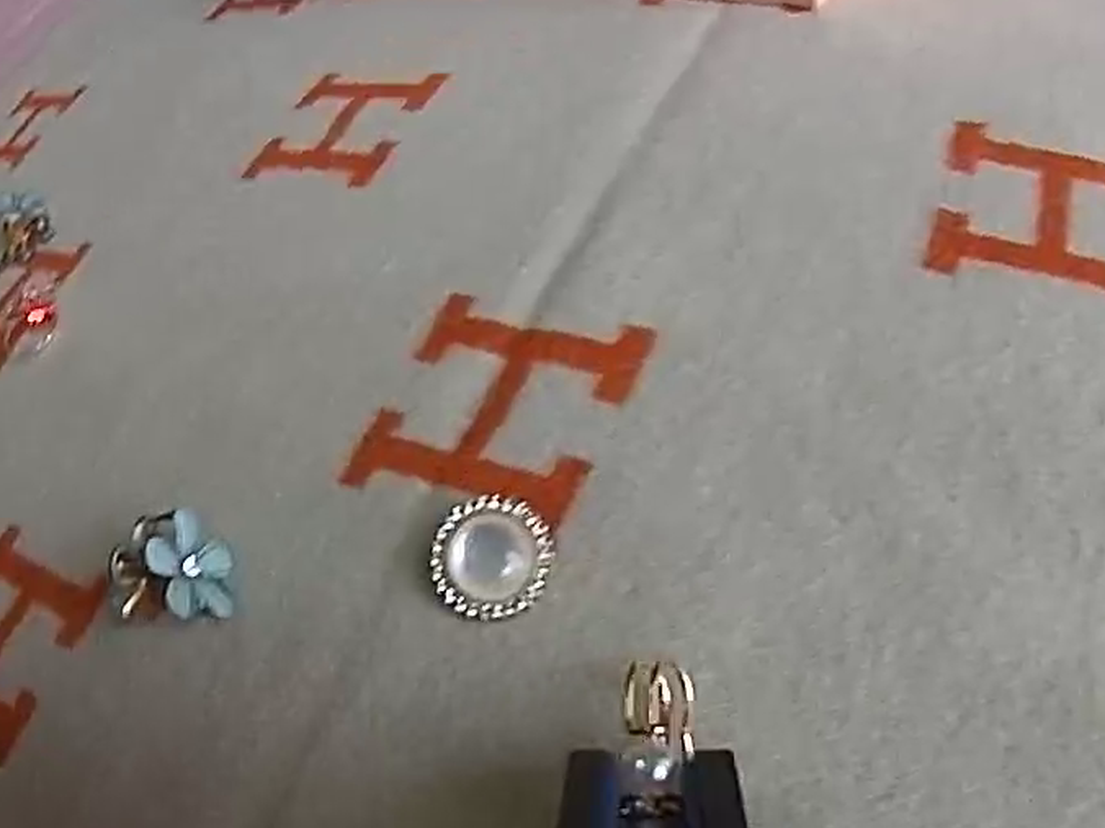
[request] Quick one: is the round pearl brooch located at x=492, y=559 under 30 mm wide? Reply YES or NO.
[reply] YES
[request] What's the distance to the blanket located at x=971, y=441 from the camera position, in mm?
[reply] 150 mm.
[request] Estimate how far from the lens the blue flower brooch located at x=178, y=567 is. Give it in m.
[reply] About 0.159 m.
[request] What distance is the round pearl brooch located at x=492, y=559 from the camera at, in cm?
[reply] I'd estimate 15.5 cm.
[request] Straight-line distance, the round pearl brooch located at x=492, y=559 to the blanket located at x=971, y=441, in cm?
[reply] Roughly 7.7 cm in a straight line.
